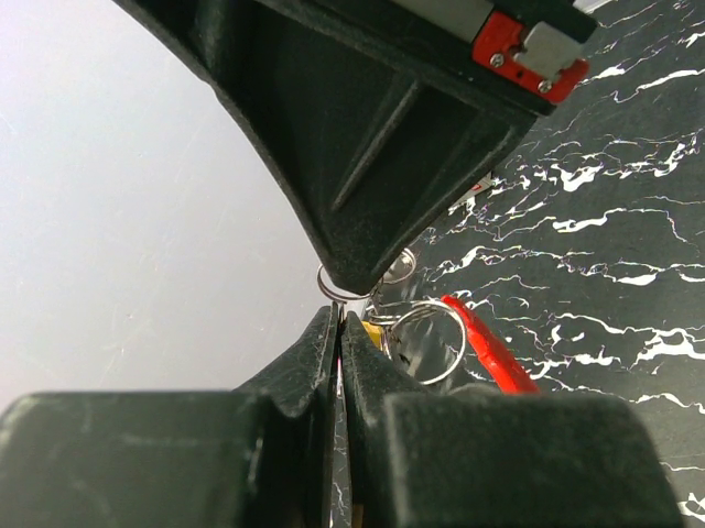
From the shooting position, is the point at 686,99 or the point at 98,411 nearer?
the point at 98,411

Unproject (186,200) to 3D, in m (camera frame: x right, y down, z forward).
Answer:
(-0.205, -0.086, 0.561)

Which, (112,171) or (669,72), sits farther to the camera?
(112,171)

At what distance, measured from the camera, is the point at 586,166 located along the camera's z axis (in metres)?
0.422

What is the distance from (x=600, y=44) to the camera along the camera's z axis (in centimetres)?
47.2

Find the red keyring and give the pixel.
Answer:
[492,348]

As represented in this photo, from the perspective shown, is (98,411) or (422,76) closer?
(98,411)

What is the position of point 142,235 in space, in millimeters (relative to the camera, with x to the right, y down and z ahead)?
(-251, -39, 535)

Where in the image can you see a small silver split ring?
[328, 288]

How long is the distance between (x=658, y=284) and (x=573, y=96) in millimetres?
253

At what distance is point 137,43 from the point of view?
1.757 ft

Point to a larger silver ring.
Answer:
(430, 342)

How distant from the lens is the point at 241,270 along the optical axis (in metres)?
0.593

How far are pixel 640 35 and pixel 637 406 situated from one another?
1.215 feet

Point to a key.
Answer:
[375, 333]

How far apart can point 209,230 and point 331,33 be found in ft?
1.739

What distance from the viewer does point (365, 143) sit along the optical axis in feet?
0.329

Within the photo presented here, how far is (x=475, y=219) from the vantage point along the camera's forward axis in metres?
0.524

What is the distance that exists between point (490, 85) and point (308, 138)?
0.042 m

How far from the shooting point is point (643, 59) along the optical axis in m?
0.418

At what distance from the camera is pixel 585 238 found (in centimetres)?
39.1
